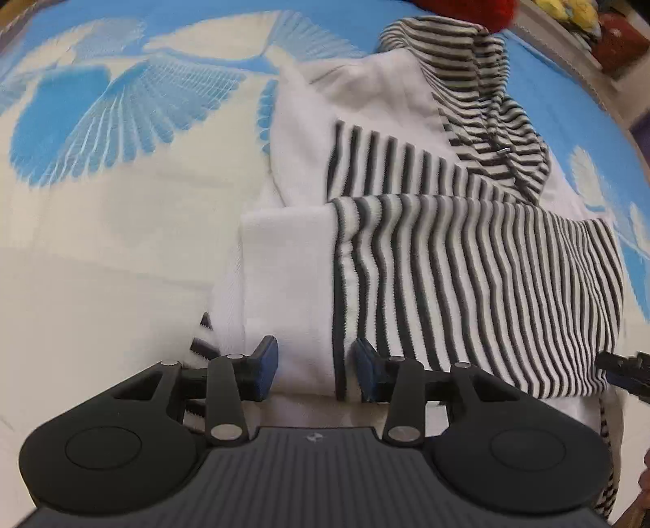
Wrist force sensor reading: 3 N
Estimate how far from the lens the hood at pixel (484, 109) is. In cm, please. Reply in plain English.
27.9 cm, roughly.
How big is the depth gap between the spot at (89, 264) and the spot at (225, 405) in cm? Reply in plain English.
8.6 cm behind.
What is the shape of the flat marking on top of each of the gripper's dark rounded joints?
Round, like a circle
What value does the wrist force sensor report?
The wrist force sensor reports 3 N.
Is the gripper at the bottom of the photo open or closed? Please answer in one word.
Open
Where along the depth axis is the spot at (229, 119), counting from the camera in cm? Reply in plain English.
21.2 cm or so.
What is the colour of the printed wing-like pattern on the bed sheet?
The wing-like pattern is blue.
